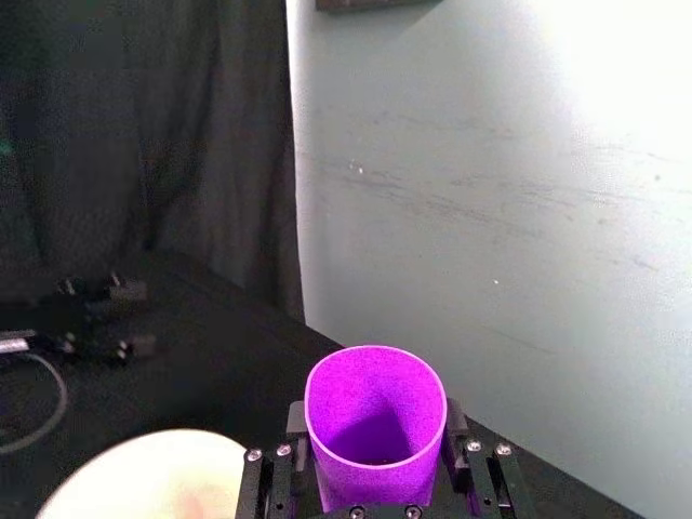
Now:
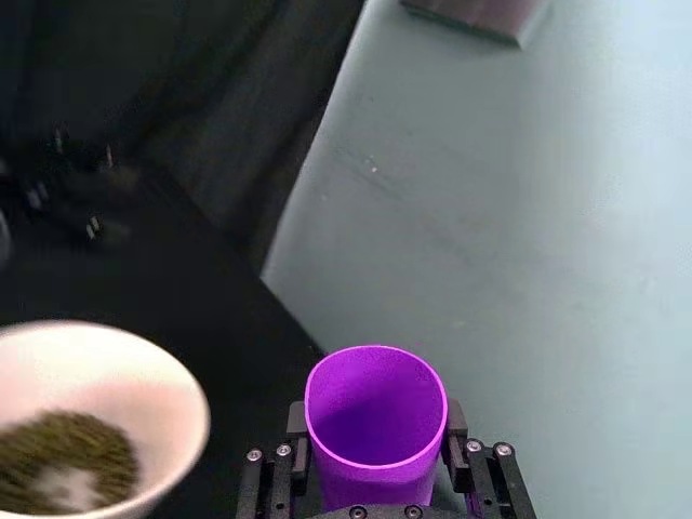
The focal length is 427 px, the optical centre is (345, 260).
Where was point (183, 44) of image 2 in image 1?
[148, 139]
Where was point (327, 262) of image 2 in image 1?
[355, 271]
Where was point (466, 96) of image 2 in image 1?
[413, 68]
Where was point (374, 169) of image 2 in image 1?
[360, 169]
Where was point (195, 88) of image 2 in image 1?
[174, 170]
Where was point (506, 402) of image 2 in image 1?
[569, 339]
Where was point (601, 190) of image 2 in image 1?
[575, 103]
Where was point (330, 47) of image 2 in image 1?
[274, 78]
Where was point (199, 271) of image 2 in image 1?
[236, 335]
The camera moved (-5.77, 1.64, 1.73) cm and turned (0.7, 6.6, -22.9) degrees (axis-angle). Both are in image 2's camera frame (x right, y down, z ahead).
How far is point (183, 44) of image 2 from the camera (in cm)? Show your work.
In image 1: (148, 139)
Lens distortion: small
Without the rotation = (148, 139) rotated by (-0.7, -6.6, 22.9) degrees = (154, 58)
Disparity in x = 154 − 183 = -29 px
Pixels from centre = 154 − 345 = -191 px
Depth = (focal length × move right − pixels from centre × move ahead) / disparity = (427 × (-5.77) − (-191) × 1.73) / (-29) = (-2463.79 − (-330.43)) / (-29) = -2133.36 / (-29) = 73.6 cm
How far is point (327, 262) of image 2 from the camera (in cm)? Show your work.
In image 1: (355, 271)
Lens distortion: small
Without the rotation = (355, 271) rotated by (-0.7, -6.6, 22.9) degrees = (301, 269)
Disparity in x = 301 − 327 = -26 px
Pixels from centre = 301 − 345 = -44 px
Depth = (focal length × move right − pixels from centre × move ahead) / disparity = (427 × (-5.77) − (-44) × 1.73) / (-26) = (-2463.79 − (-76.12)) / (-26) = -2387.67 / (-26) = 91.8 cm
